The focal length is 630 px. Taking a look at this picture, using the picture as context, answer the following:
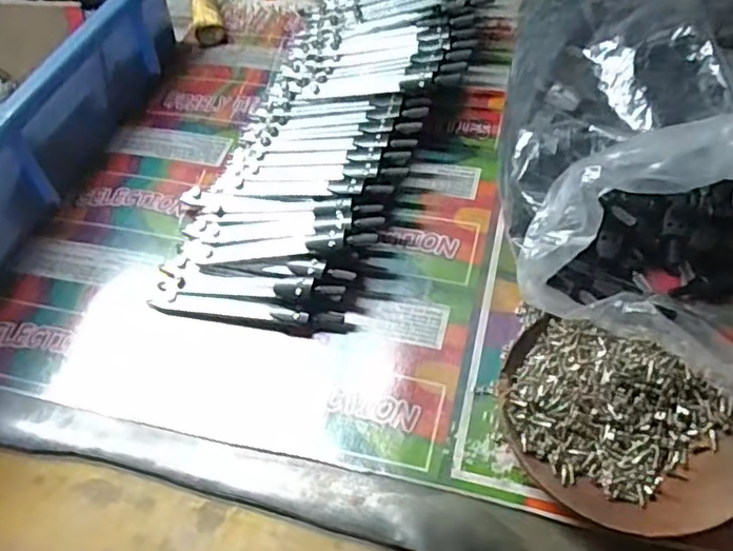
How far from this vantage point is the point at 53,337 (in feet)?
1.190

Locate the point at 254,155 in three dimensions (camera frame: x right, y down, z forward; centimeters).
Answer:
(-7.4, -7.9, 41.5)

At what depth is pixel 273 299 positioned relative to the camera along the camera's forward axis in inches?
13.84

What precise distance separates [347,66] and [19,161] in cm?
22.2

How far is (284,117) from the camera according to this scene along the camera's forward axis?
43.9 cm

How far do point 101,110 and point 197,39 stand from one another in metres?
0.126

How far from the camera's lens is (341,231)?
0.350 metres

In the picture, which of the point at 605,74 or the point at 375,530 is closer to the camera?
the point at 375,530

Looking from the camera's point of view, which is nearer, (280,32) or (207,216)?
(207,216)

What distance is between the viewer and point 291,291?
346 millimetres

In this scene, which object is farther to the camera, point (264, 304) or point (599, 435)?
point (264, 304)

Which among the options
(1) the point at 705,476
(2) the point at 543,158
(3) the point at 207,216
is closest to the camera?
(1) the point at 705,476

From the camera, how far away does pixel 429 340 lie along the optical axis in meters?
0.341

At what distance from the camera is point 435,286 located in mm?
362

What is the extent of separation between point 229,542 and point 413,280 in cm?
16.8

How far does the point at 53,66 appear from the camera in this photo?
383 millimetres

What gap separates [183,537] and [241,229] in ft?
0.568

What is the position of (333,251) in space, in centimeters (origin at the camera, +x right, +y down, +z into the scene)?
(-1.8, -1.3, 35.0)

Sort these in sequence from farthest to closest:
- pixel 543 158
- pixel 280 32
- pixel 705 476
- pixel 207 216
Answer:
pixel 280 32, pixel 207 216, pixel 543 158, pixel 705 476

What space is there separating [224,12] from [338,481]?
1.428 ft

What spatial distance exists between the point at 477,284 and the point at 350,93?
16.9 centimetres

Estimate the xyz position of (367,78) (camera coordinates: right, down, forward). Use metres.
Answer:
(0.000, -0.136, 0.436)

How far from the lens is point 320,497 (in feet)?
0.938
